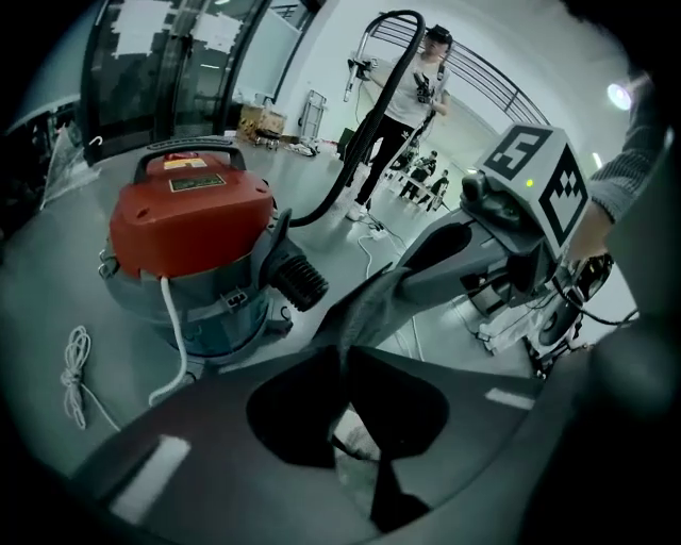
(1) Distance between the red vacuum cleaner at <193, 230> and the spot at pixel <327, 304> please
In inches, please. Don't guess: give none if it isn't shown.
Solution: 22.3
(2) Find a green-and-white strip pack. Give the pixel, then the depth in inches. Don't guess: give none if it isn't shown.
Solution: none
